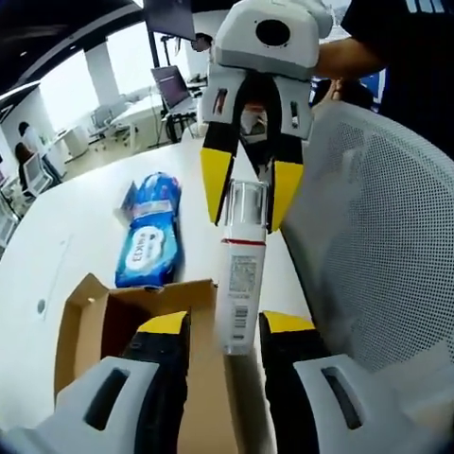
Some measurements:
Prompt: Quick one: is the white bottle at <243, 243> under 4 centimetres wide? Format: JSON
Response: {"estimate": true}

